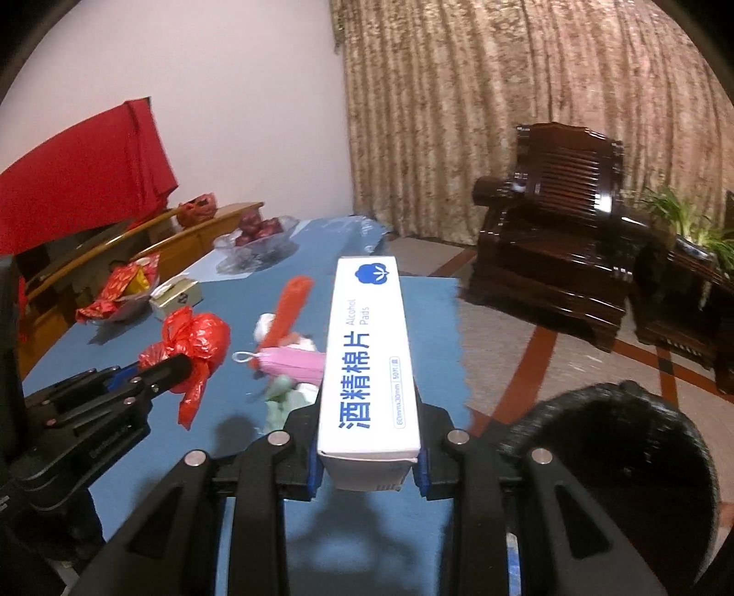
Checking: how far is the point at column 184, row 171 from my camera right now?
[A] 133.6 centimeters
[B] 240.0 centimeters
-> [A] 133.6 centimeters
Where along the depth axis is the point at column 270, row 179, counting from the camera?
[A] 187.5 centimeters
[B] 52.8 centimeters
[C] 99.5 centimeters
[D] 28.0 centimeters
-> [A] 187.5 centimeters
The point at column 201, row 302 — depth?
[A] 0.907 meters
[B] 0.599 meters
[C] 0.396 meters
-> [B] 0.599 meters
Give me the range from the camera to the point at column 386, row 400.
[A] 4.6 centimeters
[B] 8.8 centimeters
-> [B] 8.8 centimeters
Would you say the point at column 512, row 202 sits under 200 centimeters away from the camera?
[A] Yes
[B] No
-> [A] Yes
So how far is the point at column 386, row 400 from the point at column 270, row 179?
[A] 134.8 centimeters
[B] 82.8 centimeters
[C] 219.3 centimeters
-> [C] 219.3 centimeters
